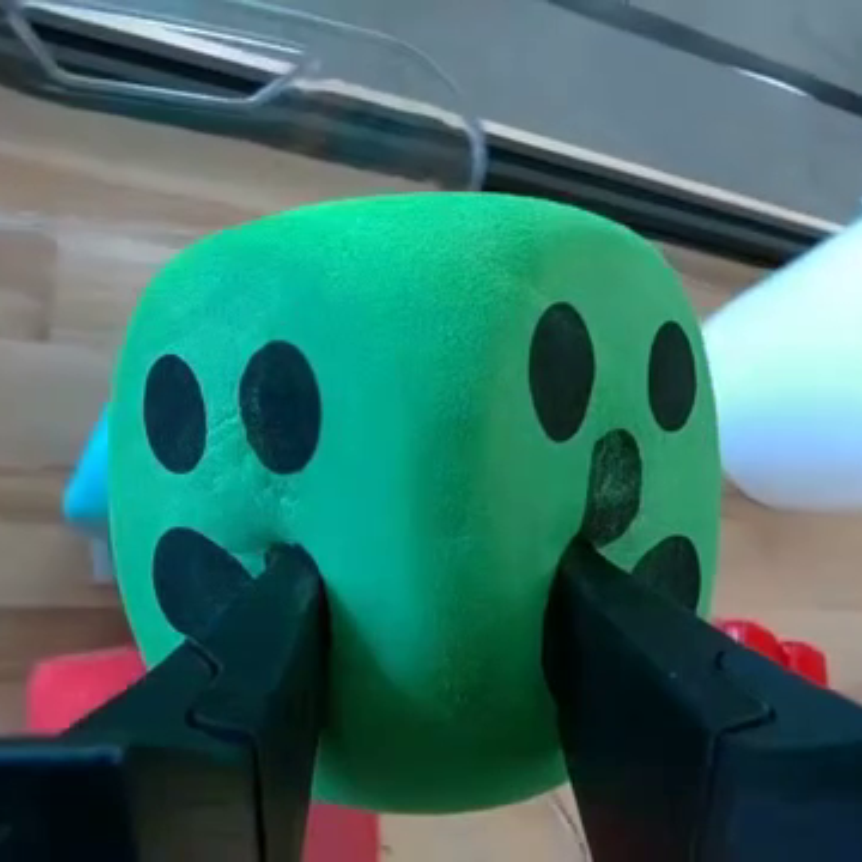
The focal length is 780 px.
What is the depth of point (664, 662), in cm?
7.0
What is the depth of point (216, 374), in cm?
10.3
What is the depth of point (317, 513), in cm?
9.3
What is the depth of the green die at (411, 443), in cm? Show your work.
Real size ≈ 7.4 cm
Edges: (394, 197), (438, 813)
Size in pixels = sqrt((438 - 394)^2 + (813 - 197)^2) = 618 px
Distance = focal length * real size / size in pixels = 780 * 7.4 / 618 = 9.3 cm
